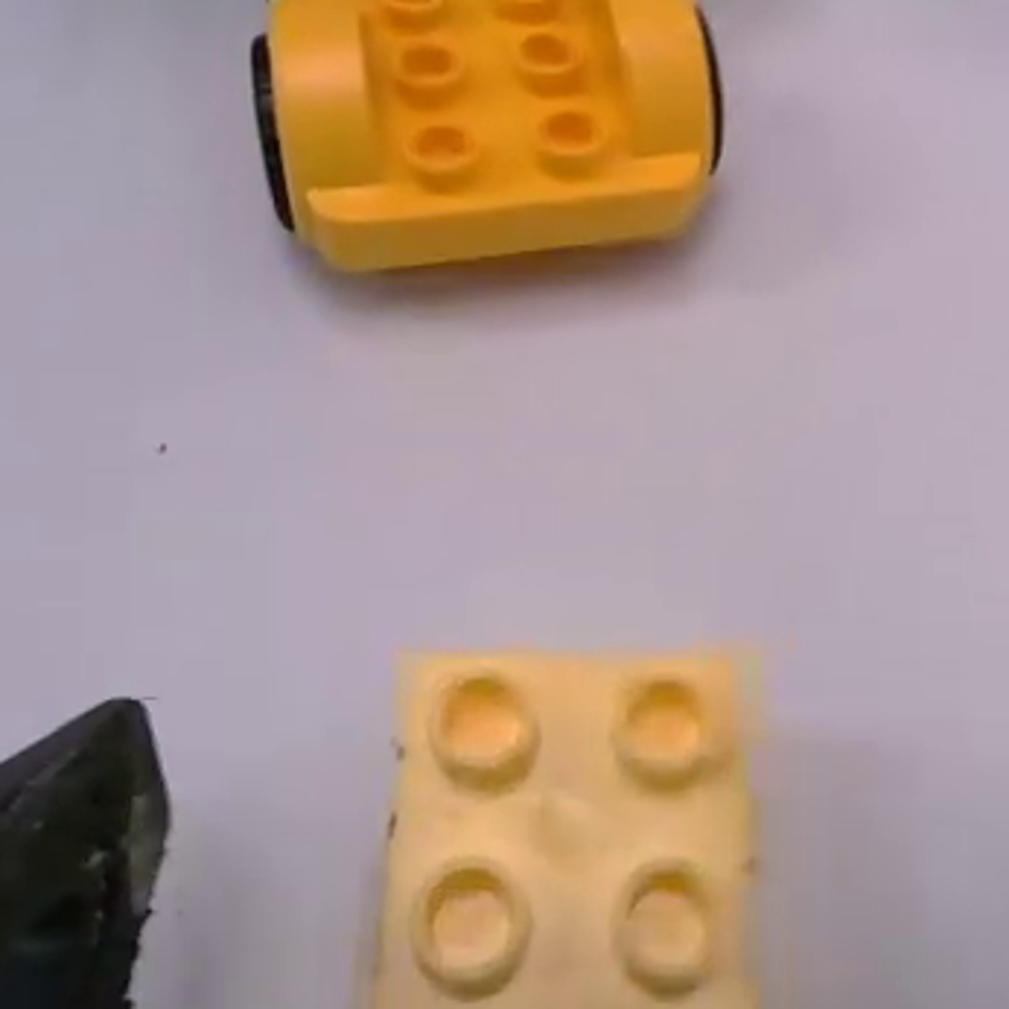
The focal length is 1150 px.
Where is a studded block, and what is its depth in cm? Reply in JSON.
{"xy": [573, 835], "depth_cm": 9.7}
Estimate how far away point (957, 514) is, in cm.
14.5
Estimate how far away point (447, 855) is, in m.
0.10
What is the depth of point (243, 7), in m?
0.20
